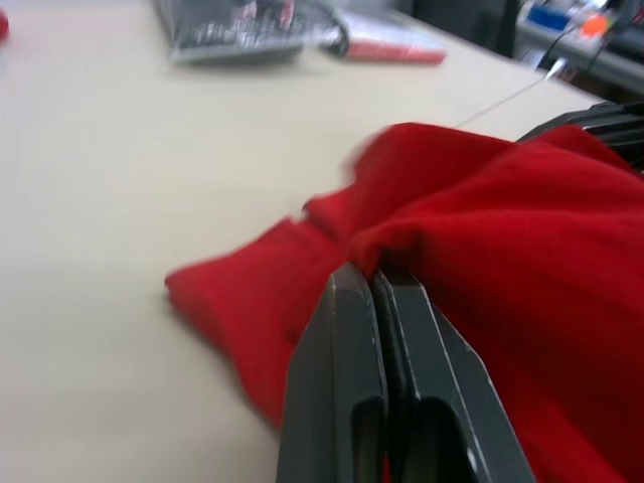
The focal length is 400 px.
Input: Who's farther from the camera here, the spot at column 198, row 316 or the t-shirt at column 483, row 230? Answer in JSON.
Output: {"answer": "spot at column 198, row 316"}
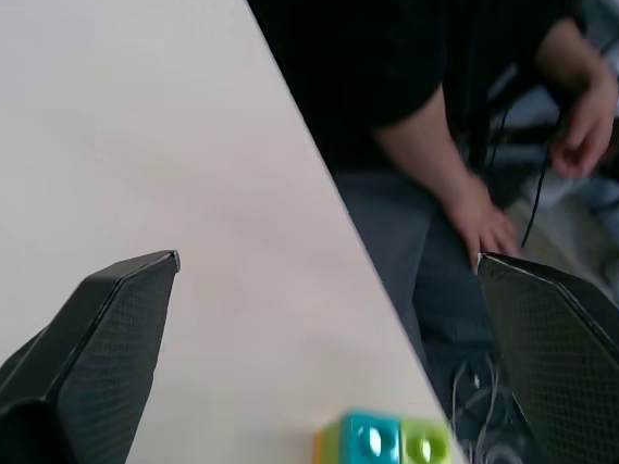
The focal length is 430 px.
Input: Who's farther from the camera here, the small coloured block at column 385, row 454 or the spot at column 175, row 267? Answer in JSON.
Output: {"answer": "small coloured block at column 385, row 454"}
